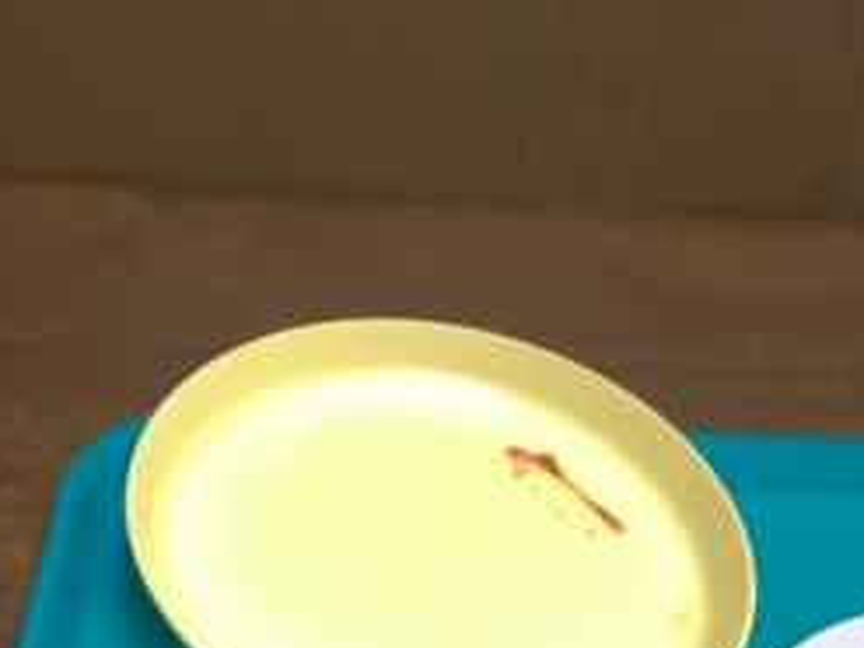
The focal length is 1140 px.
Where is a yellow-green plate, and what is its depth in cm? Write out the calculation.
Position in the image: (438, 541)
Edge pixels: (130, 494), (755, 599)
Apparent size = sqrt((755 - 130)^2 + (599 - 494)^2) = 634 px
Physical size ≈ 18.6 cm
Depth = focal length * physical size / apparent size = 1140 * 18.6 / 634 = 33.4 cm
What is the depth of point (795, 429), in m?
0.45
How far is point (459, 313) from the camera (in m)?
0.52
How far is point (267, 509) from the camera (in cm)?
36.6
